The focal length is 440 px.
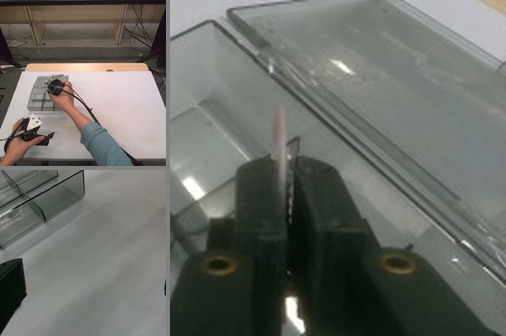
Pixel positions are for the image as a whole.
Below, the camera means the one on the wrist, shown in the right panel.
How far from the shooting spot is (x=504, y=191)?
8.11 inches

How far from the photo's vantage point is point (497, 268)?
13.9 cm

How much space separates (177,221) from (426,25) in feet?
0.612

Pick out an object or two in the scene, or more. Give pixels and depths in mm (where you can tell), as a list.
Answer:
- thin white strip [278, 136]
- open lid [464, 112]: 232 mm

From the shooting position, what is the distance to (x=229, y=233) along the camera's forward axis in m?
0.082

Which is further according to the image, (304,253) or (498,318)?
(498,318)

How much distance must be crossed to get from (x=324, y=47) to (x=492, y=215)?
4.31 inches

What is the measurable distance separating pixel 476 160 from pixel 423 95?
4.3 centimetres

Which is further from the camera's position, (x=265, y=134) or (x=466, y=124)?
(x=466, y=124)

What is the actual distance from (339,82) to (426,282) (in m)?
0.161

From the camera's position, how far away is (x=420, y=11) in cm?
27.2

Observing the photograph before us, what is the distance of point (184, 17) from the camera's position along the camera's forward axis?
0.248m

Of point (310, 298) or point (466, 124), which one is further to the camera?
point (466, 124)

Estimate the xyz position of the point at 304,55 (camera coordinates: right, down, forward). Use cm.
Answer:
(-1.5, -4.9, 19.3)

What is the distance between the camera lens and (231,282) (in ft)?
0.212

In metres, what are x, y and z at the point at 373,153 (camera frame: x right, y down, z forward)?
(0.011, -0.005, 0.154)

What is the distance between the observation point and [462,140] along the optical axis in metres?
0.221

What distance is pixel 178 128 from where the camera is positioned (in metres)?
0.201
